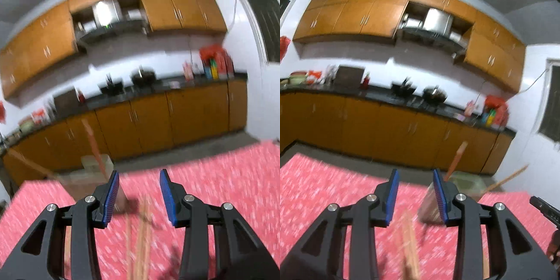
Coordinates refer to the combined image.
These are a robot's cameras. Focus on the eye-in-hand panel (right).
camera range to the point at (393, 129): 1.39 meters
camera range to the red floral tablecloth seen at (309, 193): 0.25 meters
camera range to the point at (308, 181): 0.29 meters
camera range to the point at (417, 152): 1.55 meters
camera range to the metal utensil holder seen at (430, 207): 0.28 meters
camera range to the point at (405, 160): 1.57 meters
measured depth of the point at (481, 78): 1.87 meters
